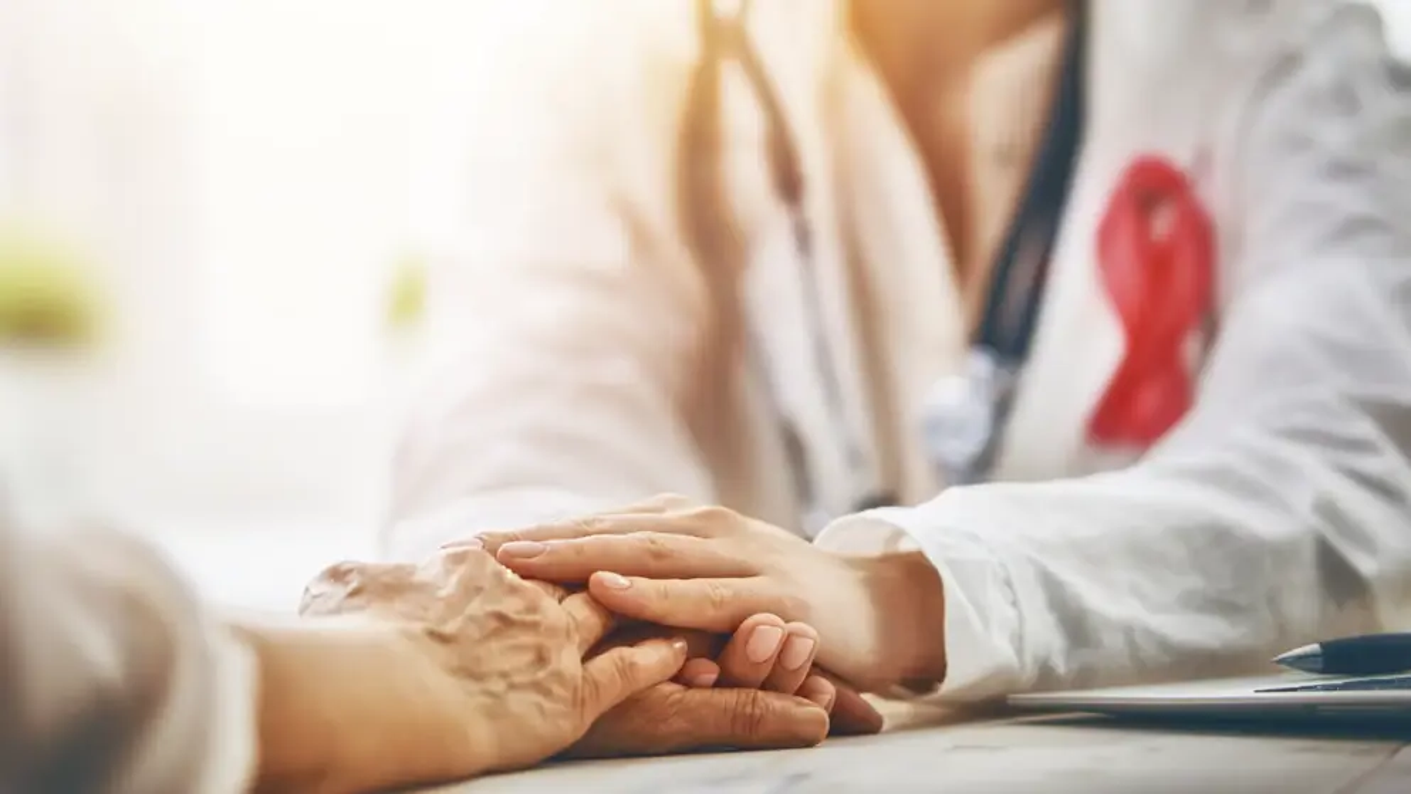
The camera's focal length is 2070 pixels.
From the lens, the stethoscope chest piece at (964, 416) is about 70.9 cm away.
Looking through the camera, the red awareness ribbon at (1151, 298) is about 68.4 cm away.
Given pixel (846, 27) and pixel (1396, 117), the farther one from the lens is pixel (846, 27).
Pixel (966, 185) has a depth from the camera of 73.5 cm.
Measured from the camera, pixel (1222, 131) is 67.8 cm away.
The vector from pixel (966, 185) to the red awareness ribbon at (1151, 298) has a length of 8.6 cm.
